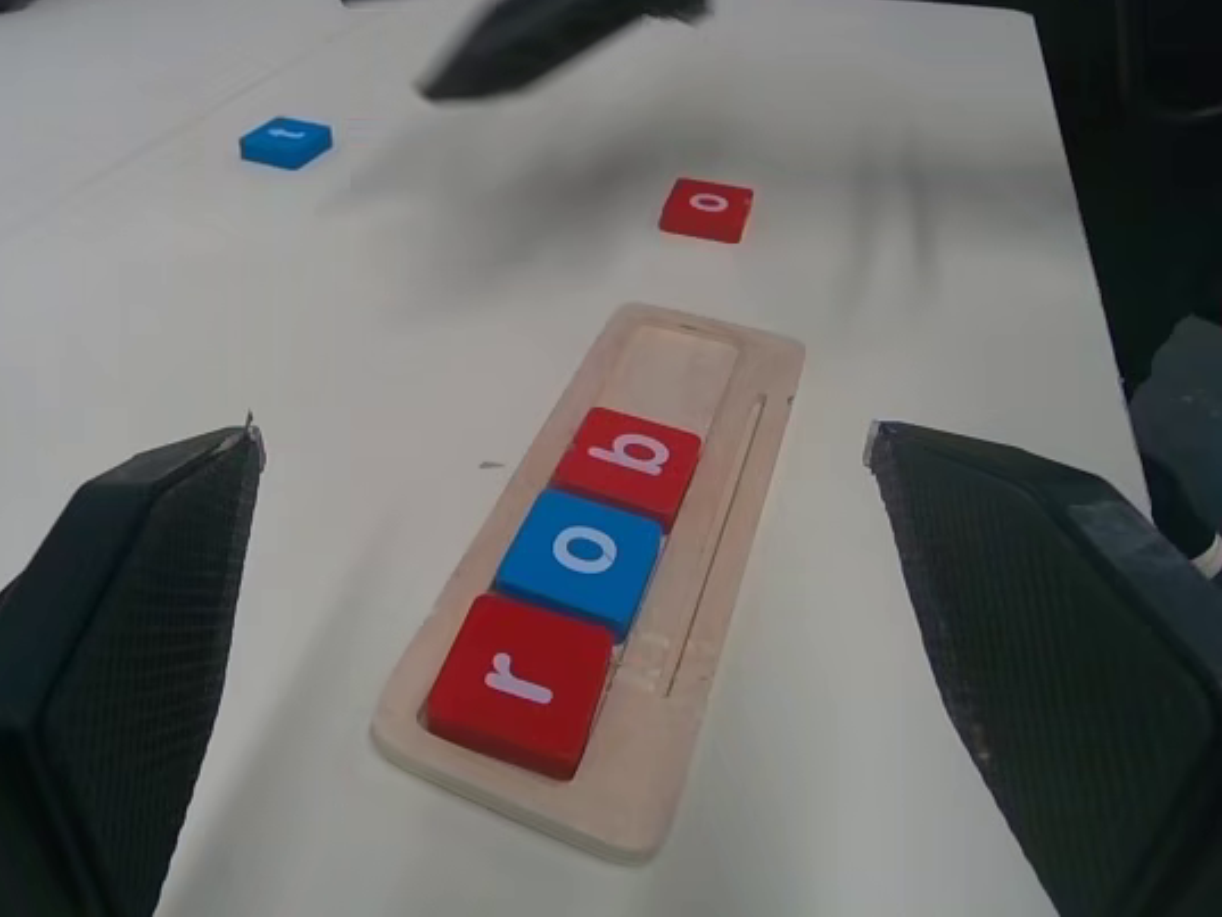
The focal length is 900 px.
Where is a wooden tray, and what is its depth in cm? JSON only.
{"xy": [715, 381], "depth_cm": 25.7}
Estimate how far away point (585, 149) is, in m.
0.396
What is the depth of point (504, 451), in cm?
24.0
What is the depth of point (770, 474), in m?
0.227
